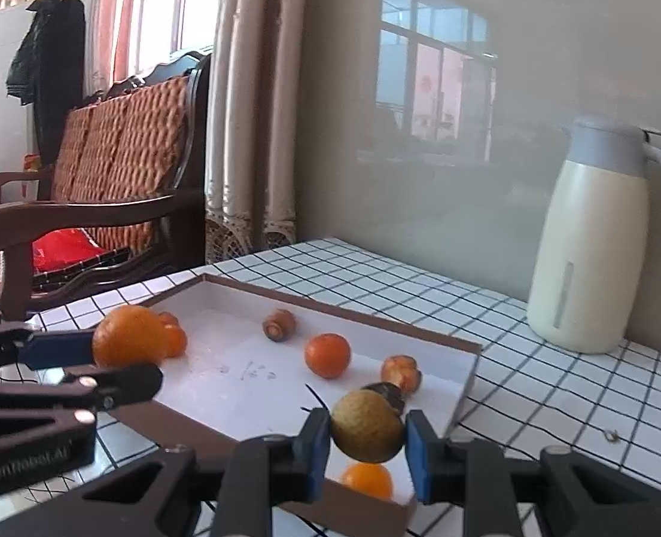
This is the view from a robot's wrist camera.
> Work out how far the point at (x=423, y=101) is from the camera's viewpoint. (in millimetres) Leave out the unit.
693
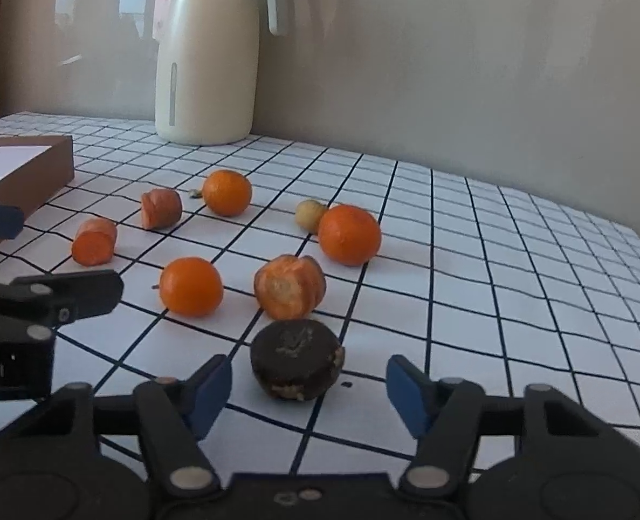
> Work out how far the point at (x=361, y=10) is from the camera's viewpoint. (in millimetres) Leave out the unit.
458
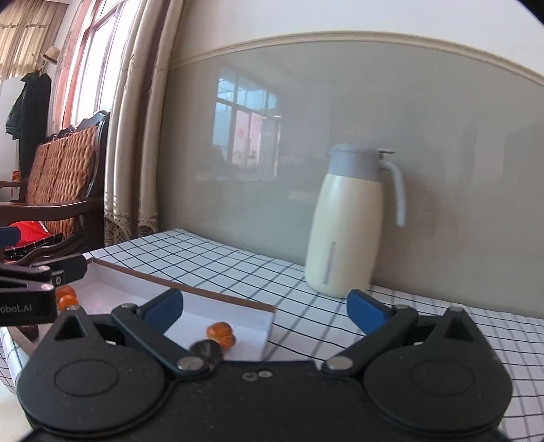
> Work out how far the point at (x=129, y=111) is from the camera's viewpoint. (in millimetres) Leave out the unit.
623
